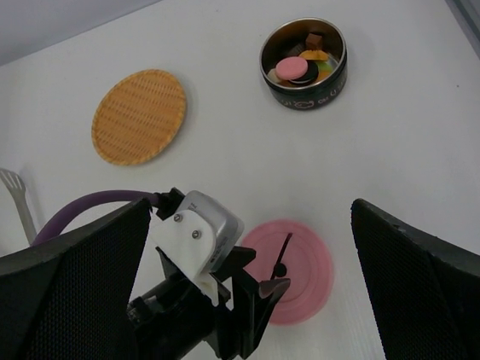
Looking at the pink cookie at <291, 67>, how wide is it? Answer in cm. 4.4
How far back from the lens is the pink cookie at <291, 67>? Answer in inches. 18.0
